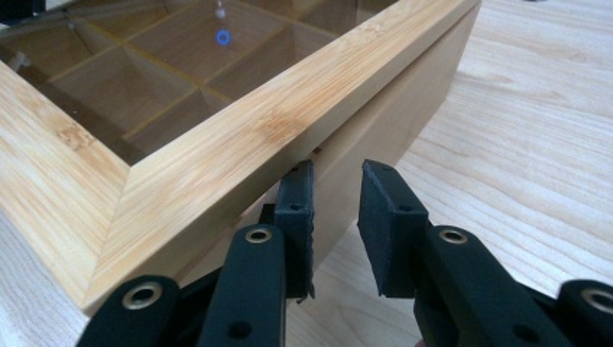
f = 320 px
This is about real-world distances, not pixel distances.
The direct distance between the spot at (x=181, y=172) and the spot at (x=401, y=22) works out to 4.9 inches.
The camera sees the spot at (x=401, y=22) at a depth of 5.8 inches.
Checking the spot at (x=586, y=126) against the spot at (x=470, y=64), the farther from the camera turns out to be the spot at (x=470, y=64).
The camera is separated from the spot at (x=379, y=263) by 3.3 inches.
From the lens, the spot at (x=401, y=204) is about 3.0 inches away.
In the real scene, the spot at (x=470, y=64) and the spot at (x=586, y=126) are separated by 3.7 inches, point to point.
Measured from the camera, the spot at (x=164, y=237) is 2.7 inches away.
